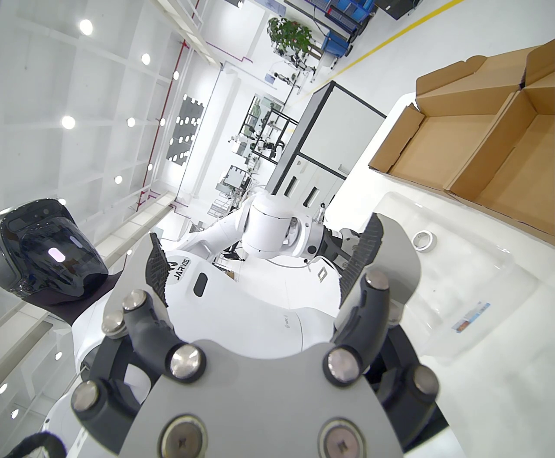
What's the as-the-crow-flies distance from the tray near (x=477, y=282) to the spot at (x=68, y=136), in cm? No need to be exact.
481
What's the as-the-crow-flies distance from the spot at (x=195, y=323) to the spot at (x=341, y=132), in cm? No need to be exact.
106
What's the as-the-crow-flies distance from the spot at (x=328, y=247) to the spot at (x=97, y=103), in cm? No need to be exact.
479
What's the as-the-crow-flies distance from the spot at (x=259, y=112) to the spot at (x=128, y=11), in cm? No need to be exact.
298
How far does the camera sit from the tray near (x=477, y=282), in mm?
324
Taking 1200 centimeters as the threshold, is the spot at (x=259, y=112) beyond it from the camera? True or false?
False.
